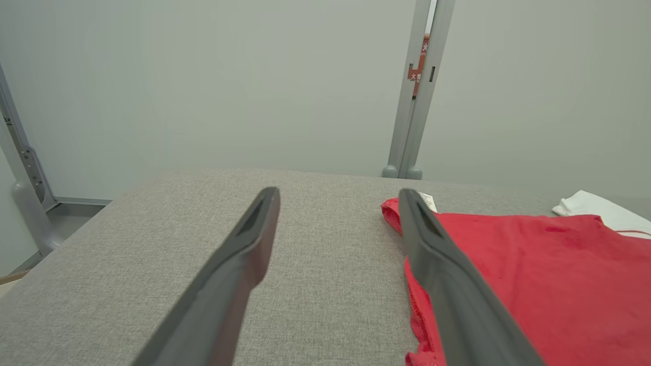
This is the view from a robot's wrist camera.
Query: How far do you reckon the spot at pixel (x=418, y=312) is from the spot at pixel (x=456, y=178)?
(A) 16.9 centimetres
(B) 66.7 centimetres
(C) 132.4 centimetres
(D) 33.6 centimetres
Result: B
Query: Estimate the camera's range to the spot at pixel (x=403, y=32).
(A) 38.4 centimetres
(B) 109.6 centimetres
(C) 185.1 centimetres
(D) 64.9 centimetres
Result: D
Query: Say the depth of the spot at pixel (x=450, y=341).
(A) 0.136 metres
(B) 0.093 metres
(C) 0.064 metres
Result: C
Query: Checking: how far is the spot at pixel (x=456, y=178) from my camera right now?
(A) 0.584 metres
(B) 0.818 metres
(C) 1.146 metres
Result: B
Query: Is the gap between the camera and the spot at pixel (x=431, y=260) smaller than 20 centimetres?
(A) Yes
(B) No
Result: A
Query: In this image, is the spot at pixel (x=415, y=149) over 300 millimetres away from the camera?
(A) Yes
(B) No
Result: A
